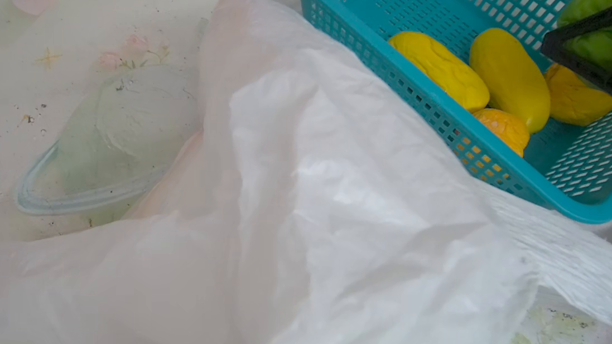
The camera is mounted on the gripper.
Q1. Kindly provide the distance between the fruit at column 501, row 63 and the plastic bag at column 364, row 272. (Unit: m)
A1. About 0.418 metres.

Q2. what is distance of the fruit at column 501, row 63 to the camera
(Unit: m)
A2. About 0.398 metres.

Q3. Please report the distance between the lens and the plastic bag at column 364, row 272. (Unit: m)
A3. About 0.080 metres.

